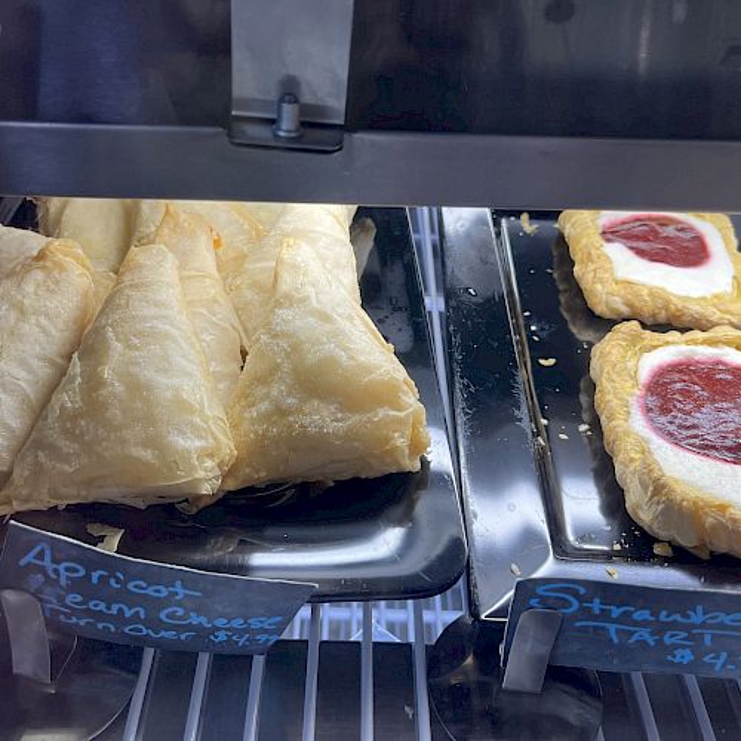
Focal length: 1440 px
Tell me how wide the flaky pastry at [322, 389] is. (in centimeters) About 8.9 centimeters
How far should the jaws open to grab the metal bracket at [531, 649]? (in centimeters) About 1.8 centimeters
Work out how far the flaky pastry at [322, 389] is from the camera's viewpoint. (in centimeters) About 71.8 centimeters
